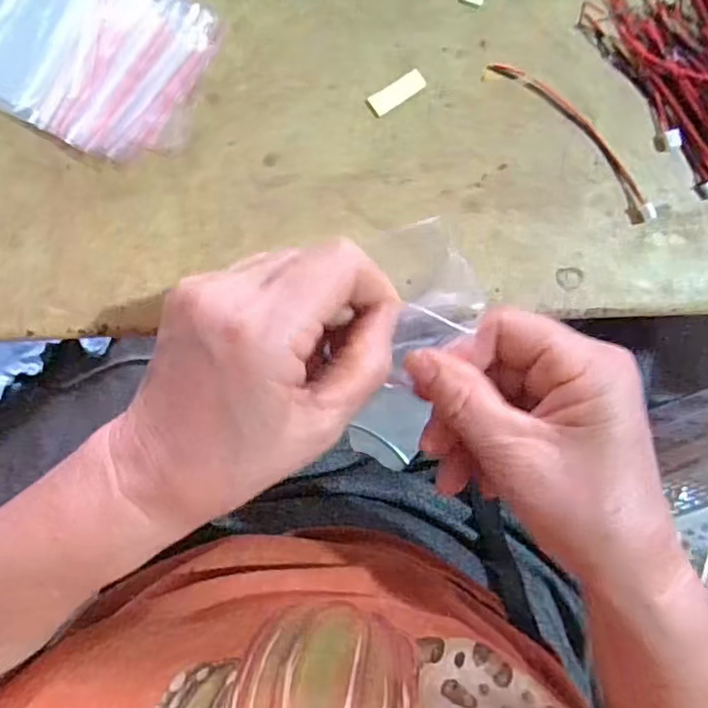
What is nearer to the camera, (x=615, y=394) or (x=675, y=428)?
(x=615, y=394)

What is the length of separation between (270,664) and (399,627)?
2.56 inches

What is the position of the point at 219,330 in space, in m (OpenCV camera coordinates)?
(-0.043, -0.008, 0.191)

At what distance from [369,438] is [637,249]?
24.5cm

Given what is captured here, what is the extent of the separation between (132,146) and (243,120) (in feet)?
0.173

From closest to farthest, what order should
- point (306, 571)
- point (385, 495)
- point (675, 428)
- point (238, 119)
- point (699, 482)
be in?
1. point (238, 119)
2. point (306, 571)
3. point (385, 495)
4. point (699, 482)
5. point (675, 428)

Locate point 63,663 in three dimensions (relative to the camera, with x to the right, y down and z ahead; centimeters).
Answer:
(-12.0, 12.8, 24.7)

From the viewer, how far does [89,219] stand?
0.893ft

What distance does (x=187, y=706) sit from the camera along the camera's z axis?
0.225m

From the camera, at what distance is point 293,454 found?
0.705 feet

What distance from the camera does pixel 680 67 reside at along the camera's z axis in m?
0.281

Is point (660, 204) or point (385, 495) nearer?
point (660, 204)

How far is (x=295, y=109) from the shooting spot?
0.281m

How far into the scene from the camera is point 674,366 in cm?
111.4

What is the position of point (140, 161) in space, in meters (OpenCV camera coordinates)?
(-0.100, -0.090, 0.275)

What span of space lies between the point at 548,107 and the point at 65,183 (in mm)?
231

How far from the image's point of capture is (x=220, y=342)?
0.191 metres

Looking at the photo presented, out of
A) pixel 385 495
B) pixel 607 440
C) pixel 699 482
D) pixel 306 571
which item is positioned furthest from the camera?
pixel 699 482

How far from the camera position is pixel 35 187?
0.899 feet

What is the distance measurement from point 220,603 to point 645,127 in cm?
30.4

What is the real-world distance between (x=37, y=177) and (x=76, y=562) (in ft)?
0.571

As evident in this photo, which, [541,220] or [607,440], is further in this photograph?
[541,220]

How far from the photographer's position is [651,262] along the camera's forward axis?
28.9cm
